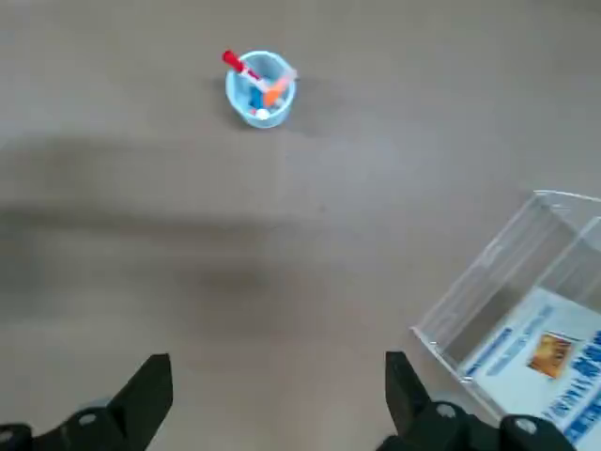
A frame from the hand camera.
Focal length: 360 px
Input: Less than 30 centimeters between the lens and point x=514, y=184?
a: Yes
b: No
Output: b: No
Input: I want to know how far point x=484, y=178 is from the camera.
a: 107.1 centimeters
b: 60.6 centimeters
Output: b: 60.6 centimeters
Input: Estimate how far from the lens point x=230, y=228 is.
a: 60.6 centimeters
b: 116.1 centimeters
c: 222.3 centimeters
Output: a: 60.6 centimeters
